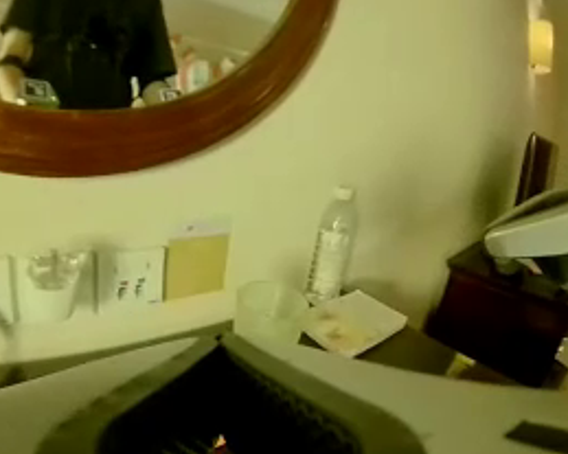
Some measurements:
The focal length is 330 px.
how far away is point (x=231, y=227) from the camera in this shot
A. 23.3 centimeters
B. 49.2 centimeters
B
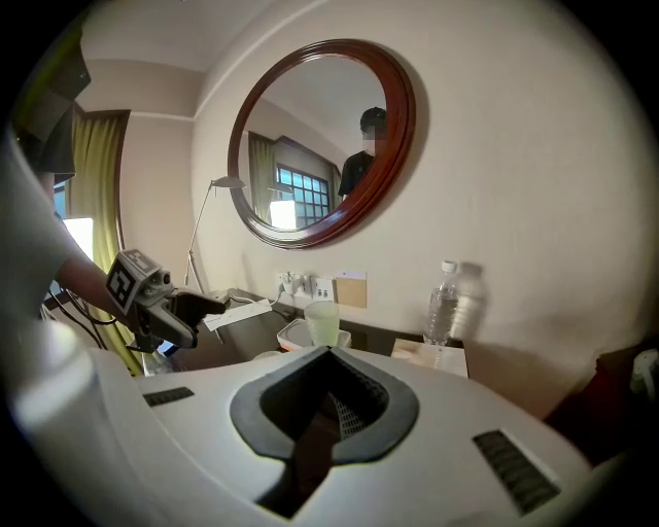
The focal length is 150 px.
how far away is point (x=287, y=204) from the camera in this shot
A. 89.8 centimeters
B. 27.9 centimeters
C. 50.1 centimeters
C
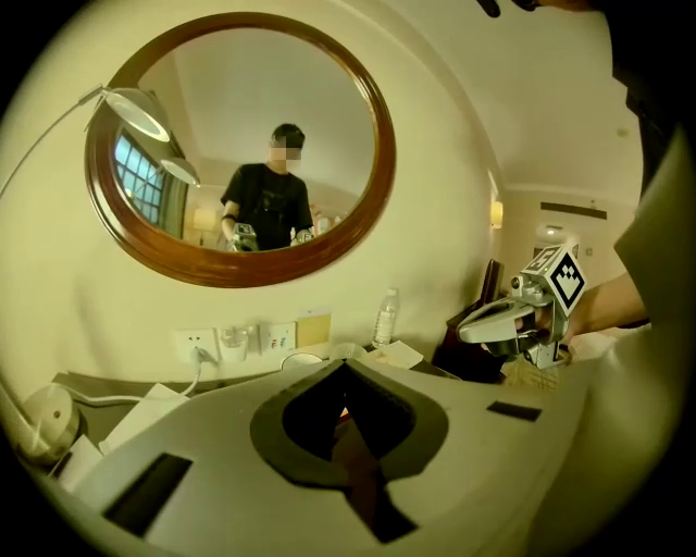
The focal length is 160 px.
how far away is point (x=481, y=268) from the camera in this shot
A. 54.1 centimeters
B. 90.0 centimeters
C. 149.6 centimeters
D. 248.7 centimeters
C
